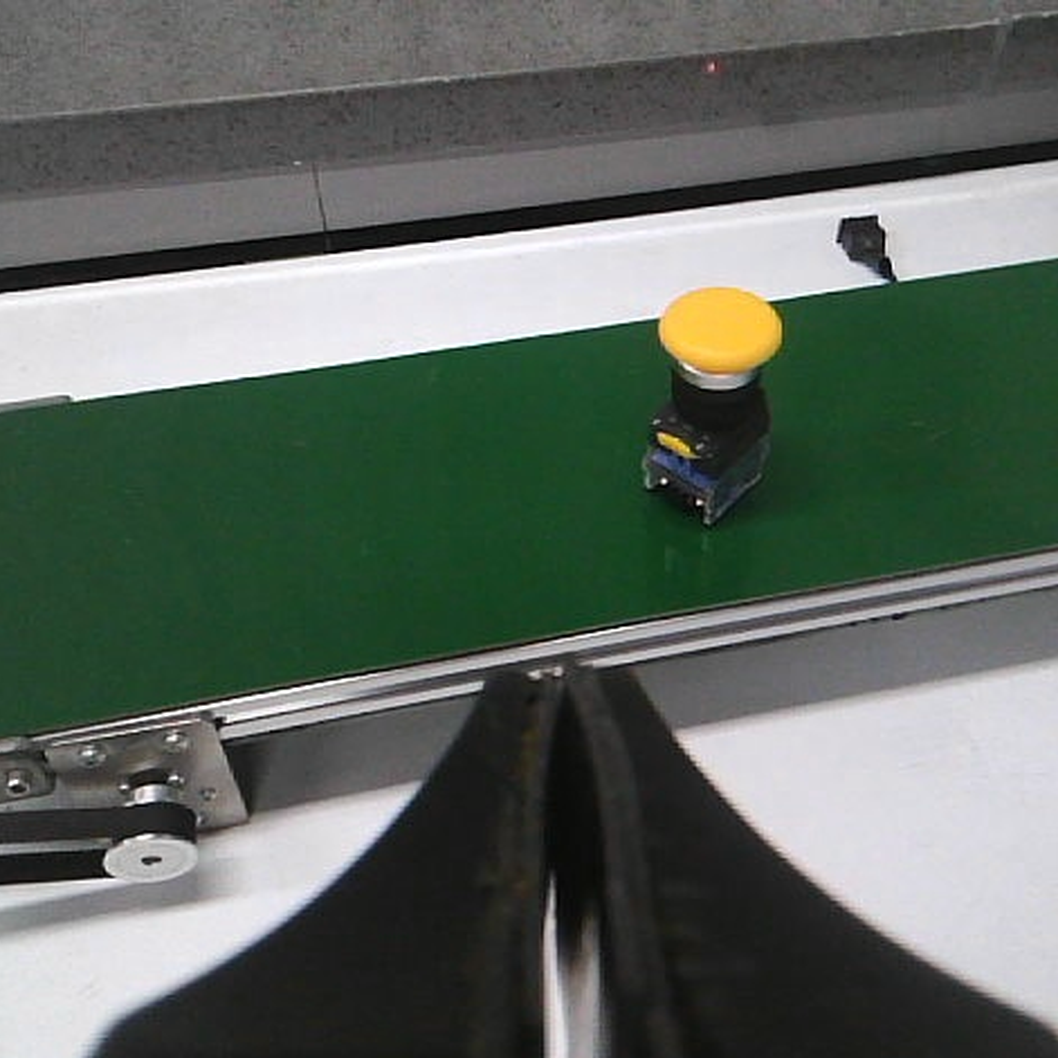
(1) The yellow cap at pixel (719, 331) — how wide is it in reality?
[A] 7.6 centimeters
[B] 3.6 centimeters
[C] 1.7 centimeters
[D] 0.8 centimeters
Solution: [B]
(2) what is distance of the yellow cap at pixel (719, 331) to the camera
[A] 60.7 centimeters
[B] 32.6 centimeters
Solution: [B]
